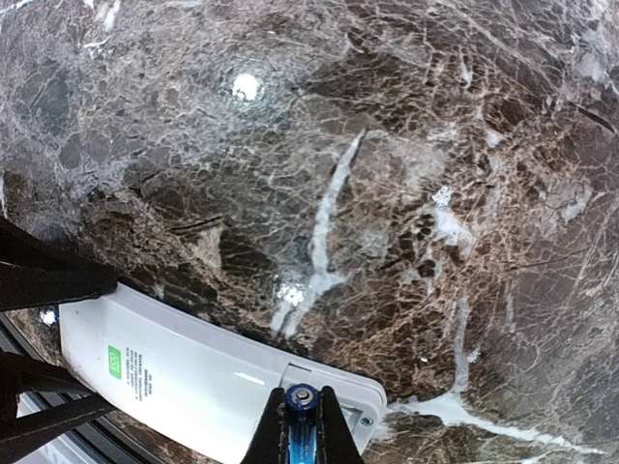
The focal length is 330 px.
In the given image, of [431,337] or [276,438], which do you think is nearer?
[276,438]

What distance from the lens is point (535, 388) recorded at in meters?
0.092

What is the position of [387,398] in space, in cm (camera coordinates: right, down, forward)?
(3.1, 5.9, 10.5)

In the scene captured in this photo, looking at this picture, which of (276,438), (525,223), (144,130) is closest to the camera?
(276,438)

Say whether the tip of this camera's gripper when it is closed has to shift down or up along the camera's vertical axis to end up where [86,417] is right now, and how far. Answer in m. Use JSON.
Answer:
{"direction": "down", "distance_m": 0.028}

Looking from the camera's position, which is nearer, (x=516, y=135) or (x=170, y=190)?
(x=516, y=135)

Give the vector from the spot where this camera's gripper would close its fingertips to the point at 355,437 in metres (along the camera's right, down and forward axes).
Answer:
(0.019, 0.019, 0.006)

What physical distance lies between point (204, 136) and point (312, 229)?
4.9cm

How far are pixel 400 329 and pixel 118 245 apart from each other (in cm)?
11.3

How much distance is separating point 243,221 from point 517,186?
9.0 cm

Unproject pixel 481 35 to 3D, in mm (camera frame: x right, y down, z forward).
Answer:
(58, -63, 82)

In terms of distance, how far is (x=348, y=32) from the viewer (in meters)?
0.092

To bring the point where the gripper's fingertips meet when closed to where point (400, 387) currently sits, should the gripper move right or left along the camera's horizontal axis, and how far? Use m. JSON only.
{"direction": "right", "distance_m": 0.035}

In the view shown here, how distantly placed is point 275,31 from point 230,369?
0.113 meters

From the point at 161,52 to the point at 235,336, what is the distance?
0.110 m

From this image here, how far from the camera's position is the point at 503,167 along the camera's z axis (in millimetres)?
87

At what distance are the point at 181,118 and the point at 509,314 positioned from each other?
0.432ft

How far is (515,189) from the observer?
87 mm

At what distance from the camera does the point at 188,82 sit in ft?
0.349

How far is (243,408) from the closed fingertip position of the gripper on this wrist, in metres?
0.021

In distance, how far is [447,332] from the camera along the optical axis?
98 mm

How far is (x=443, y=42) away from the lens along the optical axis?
0.282 ft

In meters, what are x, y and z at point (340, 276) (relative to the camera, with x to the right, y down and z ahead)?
(0.013, 0.014, 0.103)

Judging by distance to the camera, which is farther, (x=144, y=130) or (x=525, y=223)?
(x=144, y=130)

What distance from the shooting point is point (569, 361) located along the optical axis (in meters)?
0.088

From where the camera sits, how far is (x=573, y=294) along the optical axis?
86mm

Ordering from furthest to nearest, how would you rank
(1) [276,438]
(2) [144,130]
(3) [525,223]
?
(2) [144,130] → (3) [525,223] → (1) [276,438]
